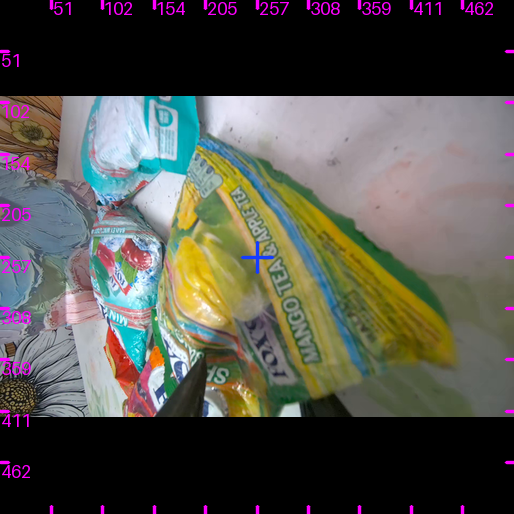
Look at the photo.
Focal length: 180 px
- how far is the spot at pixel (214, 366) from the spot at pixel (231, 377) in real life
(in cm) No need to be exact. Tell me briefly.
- Roughly 1 cm.
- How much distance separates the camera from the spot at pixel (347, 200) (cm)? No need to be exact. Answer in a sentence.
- It's about 7 cm away.
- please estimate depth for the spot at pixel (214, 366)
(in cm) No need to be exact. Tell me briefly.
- Around 10 cm.
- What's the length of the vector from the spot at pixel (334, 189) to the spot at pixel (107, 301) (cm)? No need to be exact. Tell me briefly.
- roughly 21 cm
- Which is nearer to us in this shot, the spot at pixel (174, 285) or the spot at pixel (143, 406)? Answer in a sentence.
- It looks like the spot at pixel (174, 285) is nearer.
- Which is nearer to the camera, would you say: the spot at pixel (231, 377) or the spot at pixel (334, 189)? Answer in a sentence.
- The spot at pixel (334, 189) sits closer.
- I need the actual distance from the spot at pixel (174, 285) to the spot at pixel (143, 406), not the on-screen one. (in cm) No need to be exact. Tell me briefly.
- Roughly 16 cm.
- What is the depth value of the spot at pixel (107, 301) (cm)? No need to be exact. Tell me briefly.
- 18 cm, roughly.
